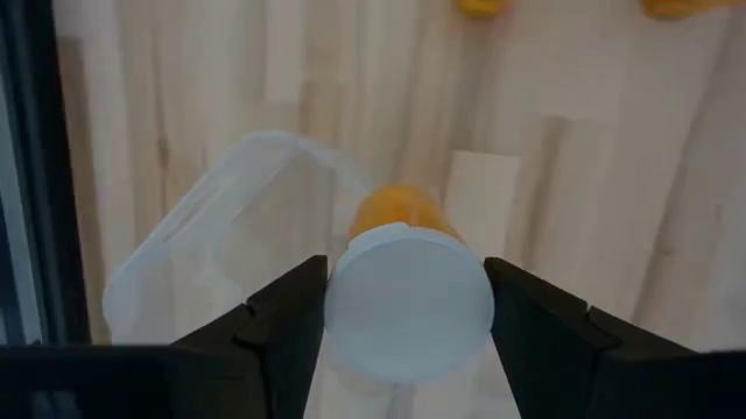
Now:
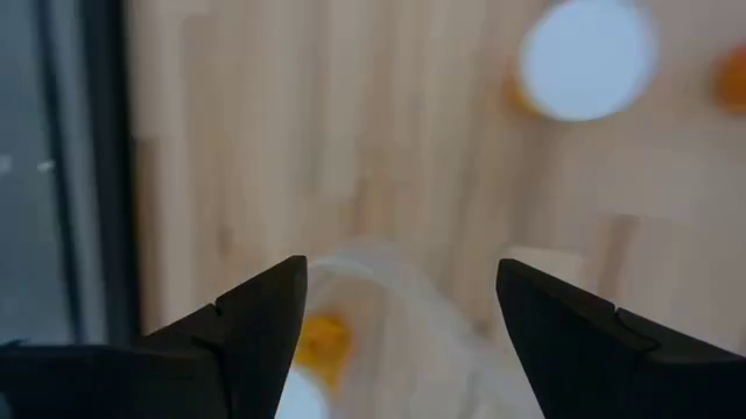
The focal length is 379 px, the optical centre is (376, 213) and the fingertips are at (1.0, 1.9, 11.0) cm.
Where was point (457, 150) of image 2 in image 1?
[403, 50]
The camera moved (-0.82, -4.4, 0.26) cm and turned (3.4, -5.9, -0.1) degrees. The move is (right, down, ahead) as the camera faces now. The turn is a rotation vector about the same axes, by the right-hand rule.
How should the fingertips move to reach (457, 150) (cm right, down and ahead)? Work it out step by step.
Match in image 1: (403, 50)
Lens distortion: small
With the camera's turn undone = (403, 50) rotated by (-3.4, 5.9, 0.1) degrees = (442, 74)
Shift in y = 74 - 150 = -76 px
Pixels from centre = 74 - 213 = -139 px
Depth = (focal length × move down - pixels from centre × move ahead) / shift = (379 × (-4.4) - (-139) × 0.26) / (-76) = (-1667.6 - (-36.14)) / (-76) = -1631.46 / (-76) = 21.5 cm
Right of the camera = (x - centre x) × depth / focal length = (457 - 376) × 21.5 / 379 = 4.6 cm
Down from the camera = (y - centre y) × depth / focal length = (150 - 213) × 21.5 / 379 = -3.6 cm
From the fingertips = (right, down, depth) - fingertips = (4.6, -3.6, 21.5) - (1.0, 1.9, 11.0) = (3.6, -5.5, 10.5) cm
Between the fingers? no
